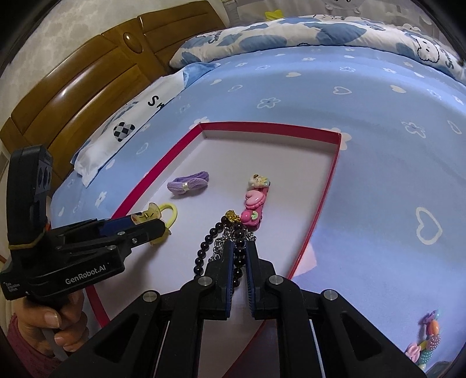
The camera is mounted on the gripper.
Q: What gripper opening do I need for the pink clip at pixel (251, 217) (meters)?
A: 0.016 m
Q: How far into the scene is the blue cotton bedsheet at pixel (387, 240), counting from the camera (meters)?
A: 0.102 m
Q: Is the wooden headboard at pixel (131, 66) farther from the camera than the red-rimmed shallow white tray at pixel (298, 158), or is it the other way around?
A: The wooden headboard
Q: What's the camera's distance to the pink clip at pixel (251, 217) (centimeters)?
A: 14.8 cm
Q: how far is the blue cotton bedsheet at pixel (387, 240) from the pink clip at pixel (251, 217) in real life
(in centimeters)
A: 11.8 cm
